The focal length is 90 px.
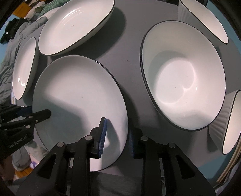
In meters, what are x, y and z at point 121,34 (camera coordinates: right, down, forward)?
(0.008, -0.102, 0.126)

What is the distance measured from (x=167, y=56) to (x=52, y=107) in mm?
204

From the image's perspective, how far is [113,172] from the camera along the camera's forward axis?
0.133 metres

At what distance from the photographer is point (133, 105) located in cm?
12.6

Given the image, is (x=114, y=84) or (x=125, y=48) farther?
(x=125, y=48)

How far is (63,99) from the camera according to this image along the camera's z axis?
0.441 feet

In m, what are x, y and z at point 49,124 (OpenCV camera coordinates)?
(-0.126, 0.049, 0.137)

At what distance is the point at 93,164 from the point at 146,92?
0.131m

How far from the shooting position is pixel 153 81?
0.394ft

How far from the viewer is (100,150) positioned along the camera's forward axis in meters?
0.067

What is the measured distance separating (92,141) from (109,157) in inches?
2.12

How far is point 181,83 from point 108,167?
18.7 centimetres

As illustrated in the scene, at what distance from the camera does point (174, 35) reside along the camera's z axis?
7.4 cm

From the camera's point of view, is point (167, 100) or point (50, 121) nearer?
point (167, 100)

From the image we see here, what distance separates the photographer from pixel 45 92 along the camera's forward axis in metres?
0.127

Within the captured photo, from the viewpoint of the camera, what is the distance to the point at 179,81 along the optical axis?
112mm
